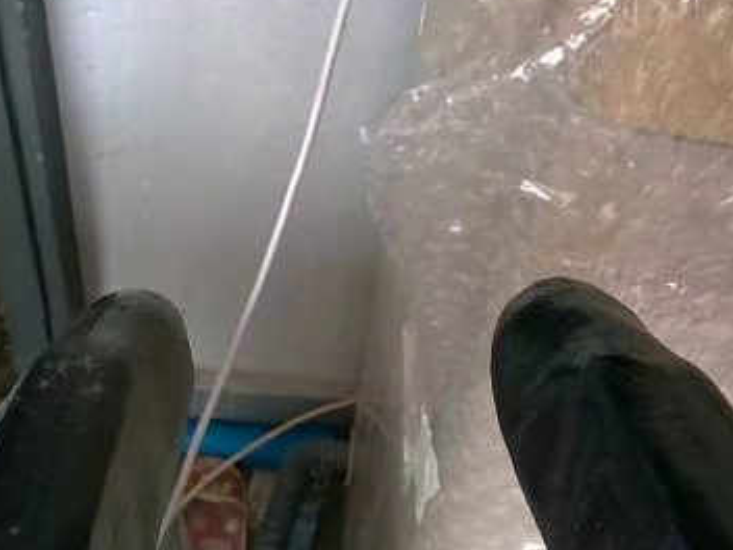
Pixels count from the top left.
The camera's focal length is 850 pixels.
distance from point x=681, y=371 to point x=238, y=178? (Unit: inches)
30.5 inches.
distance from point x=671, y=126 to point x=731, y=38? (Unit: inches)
0.7 inches.
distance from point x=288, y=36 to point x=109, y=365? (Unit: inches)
27.6 inches.
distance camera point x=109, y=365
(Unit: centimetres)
7.6 centimetres.
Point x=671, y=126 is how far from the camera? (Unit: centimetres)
17.0 centimetres.
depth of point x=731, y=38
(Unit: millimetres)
162 millimetres.
